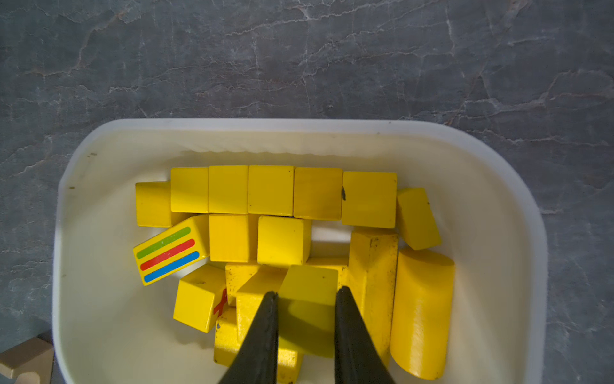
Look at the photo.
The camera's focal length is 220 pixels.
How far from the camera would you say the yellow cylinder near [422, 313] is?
4.7 inches
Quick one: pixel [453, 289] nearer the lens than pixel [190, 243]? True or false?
true
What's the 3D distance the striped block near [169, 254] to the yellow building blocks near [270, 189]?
3.4 inches
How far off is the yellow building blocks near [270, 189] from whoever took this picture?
5.5 inches
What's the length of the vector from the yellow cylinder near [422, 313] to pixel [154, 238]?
7.1 inches
